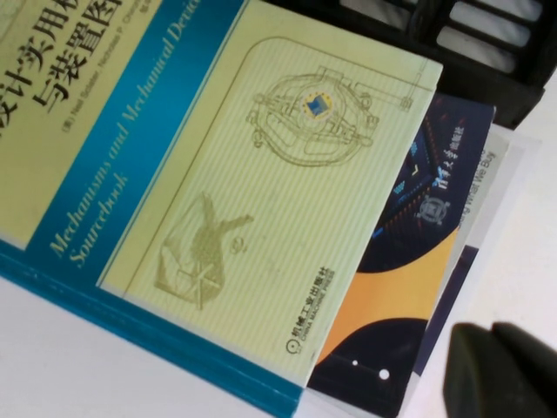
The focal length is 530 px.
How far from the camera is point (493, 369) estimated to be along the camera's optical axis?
9.3 cm

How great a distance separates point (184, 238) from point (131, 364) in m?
0.132

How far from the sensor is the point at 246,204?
26.2 centimetres

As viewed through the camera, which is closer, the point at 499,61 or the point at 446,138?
the point at 446,138

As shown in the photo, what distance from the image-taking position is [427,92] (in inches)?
10.56

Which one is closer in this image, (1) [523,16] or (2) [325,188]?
(2) [325,188]

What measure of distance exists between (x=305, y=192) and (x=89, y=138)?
11.5 centimetres

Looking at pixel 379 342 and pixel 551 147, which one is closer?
pixel 379 342

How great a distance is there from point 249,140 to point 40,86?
11.6 centimetres

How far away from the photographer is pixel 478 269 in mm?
317

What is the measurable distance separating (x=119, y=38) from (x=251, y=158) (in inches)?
3.94

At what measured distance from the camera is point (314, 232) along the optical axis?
0.840 ft

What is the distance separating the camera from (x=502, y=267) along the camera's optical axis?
1.181 ft

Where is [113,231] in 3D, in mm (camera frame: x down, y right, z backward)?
(5, -81, -263)

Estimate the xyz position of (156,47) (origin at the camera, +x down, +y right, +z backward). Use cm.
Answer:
(-9.2, -6.4, -28.4)

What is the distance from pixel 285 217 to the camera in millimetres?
259

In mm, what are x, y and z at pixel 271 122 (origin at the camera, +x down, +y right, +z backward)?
(-50, -2, -271)

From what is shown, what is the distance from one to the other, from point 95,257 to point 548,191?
0.301 metres

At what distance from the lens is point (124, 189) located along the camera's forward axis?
0.267 metres

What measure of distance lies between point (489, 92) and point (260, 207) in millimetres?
155

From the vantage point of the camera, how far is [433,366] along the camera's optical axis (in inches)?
12.12
